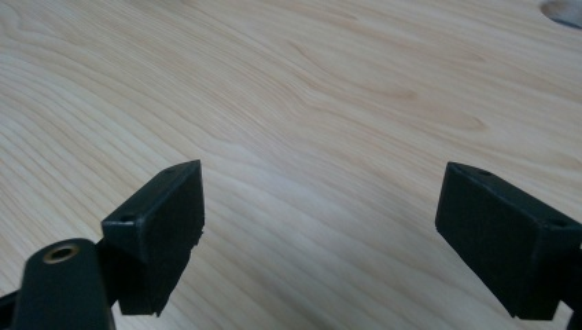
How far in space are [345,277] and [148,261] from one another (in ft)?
0.27

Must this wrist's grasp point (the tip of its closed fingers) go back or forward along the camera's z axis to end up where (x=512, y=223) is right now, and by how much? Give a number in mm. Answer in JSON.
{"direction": "back", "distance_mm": 45}

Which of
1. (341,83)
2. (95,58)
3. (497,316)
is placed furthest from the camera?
(95,58)

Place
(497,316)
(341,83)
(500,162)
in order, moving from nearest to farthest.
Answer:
(497,316) → (500,162) → (341,83)

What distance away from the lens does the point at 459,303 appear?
11.6 centimetres

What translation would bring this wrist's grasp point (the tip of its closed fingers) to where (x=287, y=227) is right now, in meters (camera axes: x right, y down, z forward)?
(-0.010, 0.022, 0.023)

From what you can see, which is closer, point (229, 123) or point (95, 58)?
point (229, 123)

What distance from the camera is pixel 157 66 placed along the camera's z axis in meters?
0.21

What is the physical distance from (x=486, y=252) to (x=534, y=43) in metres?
0.22

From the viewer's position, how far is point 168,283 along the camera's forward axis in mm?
74

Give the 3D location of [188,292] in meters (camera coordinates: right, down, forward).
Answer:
(-0.041, 0.052, 0.120)

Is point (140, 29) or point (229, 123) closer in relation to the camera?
point (229, 123)

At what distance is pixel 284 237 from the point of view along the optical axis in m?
0.13

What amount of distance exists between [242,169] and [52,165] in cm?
10.2

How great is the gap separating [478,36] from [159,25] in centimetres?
24.6

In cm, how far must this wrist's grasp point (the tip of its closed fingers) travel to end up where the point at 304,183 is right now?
3.7

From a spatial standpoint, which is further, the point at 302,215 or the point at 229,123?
the point at 229,123

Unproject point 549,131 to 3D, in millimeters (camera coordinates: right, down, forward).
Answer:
(146, -19, 167)

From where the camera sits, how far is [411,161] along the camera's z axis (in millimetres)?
156

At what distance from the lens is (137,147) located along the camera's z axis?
0.540ft

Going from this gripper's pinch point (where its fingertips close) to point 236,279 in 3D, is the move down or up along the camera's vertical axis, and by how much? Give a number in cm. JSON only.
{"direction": "down", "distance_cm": 4.1}

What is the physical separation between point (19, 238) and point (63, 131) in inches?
2.59

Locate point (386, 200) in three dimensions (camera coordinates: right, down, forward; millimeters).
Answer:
(46, 17, 143)

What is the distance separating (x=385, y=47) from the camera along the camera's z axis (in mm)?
215

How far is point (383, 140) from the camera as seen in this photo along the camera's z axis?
0.16 m

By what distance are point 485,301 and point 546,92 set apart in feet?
0.48

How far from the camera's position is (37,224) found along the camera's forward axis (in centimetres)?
13.8
